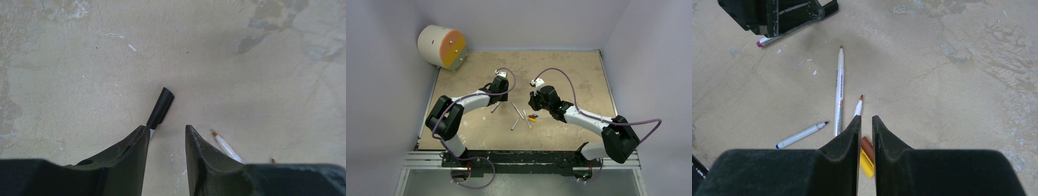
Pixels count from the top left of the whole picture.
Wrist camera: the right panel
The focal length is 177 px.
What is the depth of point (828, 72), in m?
0.26
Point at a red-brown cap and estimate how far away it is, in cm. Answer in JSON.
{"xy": [867, 146], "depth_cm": 23.0}
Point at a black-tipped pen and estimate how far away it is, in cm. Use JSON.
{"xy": [801, 134], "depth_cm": 25.2}
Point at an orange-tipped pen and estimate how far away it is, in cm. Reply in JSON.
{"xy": [839, 90], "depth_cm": 24.6}
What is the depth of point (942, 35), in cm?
23.0
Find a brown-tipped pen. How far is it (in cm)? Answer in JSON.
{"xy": [858, 107], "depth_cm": 24.2}
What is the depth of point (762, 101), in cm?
27.3
